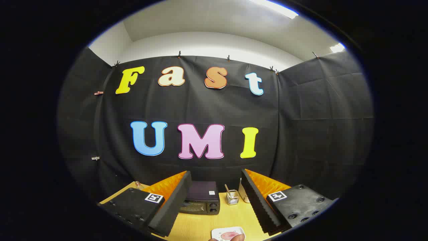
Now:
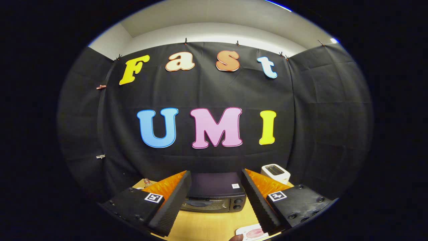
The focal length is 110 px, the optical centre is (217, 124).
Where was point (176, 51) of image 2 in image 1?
[169, 64]
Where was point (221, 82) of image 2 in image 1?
[208, 99]
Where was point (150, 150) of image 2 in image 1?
[141, 157]
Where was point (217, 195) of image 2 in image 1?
[197, 199]
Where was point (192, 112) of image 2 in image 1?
[179, 127]
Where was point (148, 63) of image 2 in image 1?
[143, 74]
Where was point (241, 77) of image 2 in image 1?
[227, 94]
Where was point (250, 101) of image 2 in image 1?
[233, 118]
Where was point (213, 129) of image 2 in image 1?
[197, 142]
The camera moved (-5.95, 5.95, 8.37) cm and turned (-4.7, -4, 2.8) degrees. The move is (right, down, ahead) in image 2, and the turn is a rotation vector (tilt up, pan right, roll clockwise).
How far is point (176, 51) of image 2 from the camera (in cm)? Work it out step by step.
Match in image 1: (169, 64)
Lens distortion: too large to triangulate
Depth ~ 71.1 cm
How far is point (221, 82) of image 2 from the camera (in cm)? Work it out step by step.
Match in image 1: (208, 99)
Lens distortion: too large to triangulate
Depth ~ 76.3 cm
